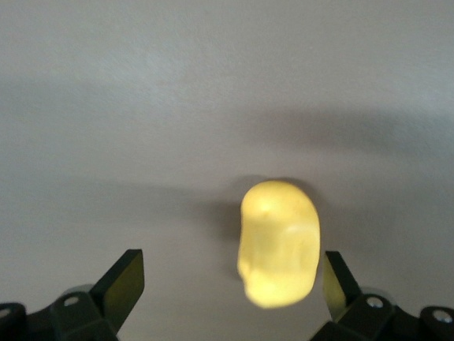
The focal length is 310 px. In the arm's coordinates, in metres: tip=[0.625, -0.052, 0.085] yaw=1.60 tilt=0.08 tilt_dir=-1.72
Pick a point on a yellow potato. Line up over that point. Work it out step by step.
Yellow potato: at (279, 248)
Going straight down, the gripper lands at: (241, 246)
Error right in the image ≈ 0.024 m
Error up in the image ≈ 0.002 m
Image right, in the arm's axes = (cos(yaw), sin(yaw)) = (cos(1.60), sin(1.60)) = (-0.029, 1.000)
Image up, in the arm's axes = (-sin(yaw), cos(yaw)) = (-1.000, -0.029)
Move = error right · image right + error up · image up = 0.024 · (-0.029, 1.000) + 0.002 · (-1.000, -0.029) = (-0.003, 0.024) m
Target = tip + move = (0.625, -0.052) + (-0.003, 0.024) = (0.622, -0.028) m
Length of the move = √((-0.003)² + 0.024²) = 0.024 m
Already lined up (within 0.02 m)? 0.024 ≥ 0.02, so no
